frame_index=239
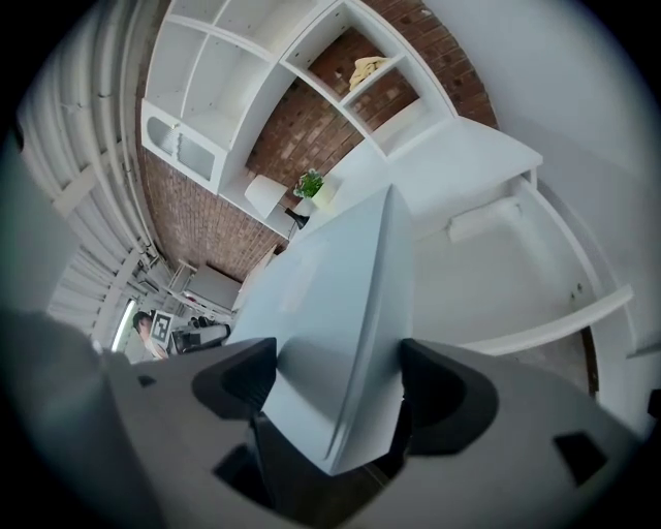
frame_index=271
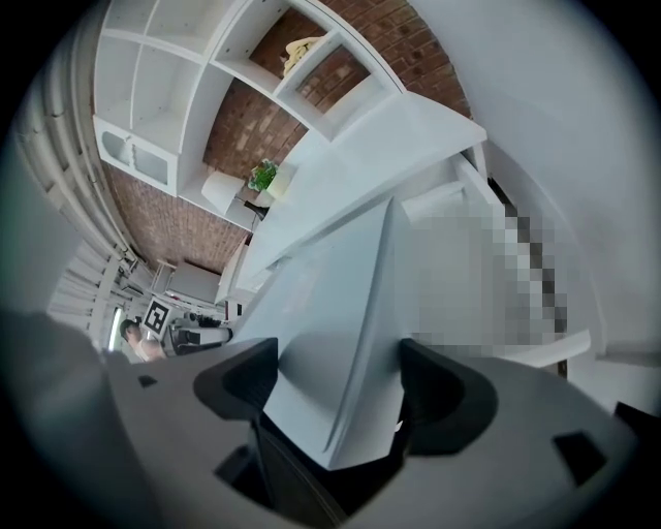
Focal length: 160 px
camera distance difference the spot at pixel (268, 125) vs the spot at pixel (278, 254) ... 18.4 centimetres.
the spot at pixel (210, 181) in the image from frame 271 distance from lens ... 58.6 centimetres.
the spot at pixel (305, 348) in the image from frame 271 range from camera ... 8.5 centimetres.
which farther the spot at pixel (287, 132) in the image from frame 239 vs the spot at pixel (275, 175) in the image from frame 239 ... The spot at pixel (275, 175) in the image from frame 239.
